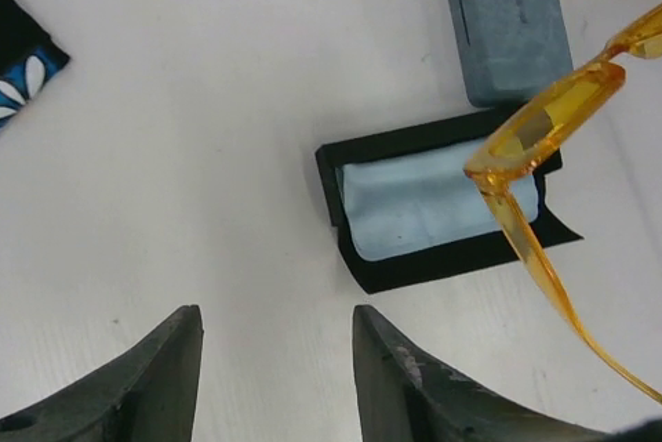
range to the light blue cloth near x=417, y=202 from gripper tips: 23.6 centimeters
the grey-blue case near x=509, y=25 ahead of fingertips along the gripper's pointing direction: 26.7 centimeters
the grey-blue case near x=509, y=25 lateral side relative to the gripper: right
